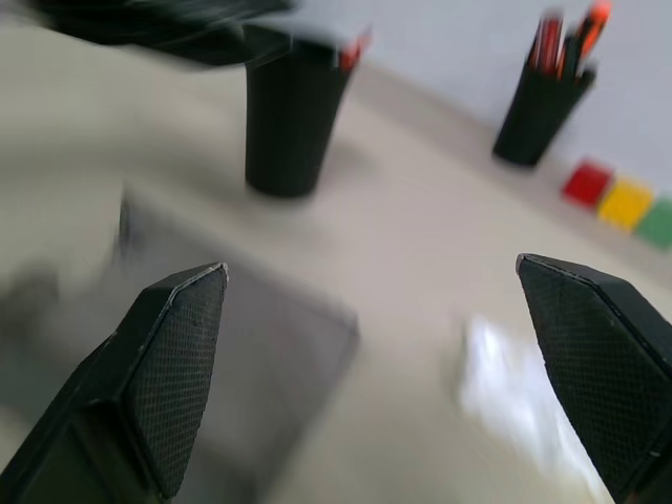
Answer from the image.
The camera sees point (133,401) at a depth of 5.8 cm.
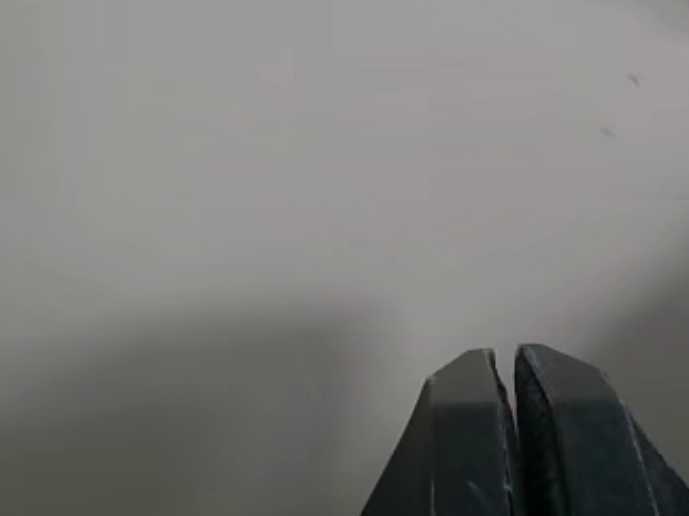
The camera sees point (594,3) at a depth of 15.7 cm.
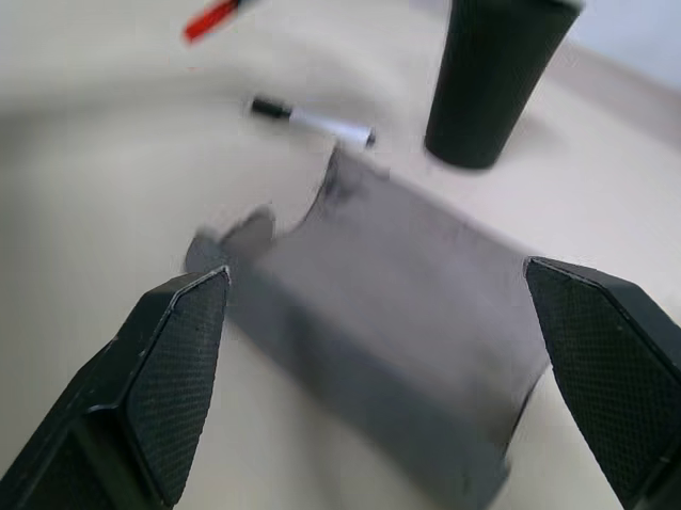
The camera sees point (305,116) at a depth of 34.6 cm.
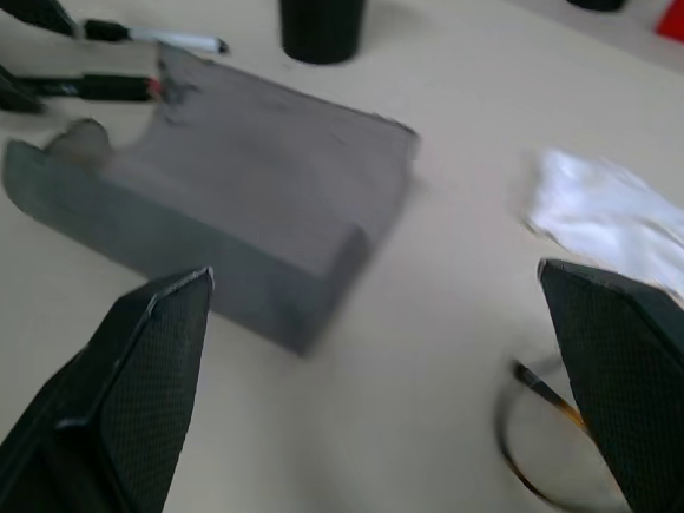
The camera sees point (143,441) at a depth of 6.6 cm.
